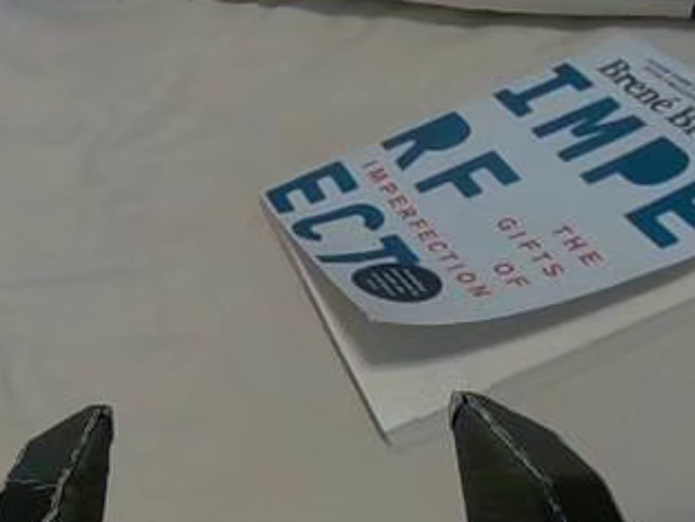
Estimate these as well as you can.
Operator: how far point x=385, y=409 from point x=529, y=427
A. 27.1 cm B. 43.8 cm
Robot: A
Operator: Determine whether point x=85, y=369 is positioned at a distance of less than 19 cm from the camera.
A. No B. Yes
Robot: A
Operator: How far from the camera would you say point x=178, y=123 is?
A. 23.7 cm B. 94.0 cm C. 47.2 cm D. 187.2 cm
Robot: C
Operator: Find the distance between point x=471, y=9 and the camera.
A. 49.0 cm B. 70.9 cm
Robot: A
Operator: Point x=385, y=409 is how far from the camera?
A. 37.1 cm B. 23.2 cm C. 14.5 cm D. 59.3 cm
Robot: A
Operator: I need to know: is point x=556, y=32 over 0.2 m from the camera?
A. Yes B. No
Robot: A
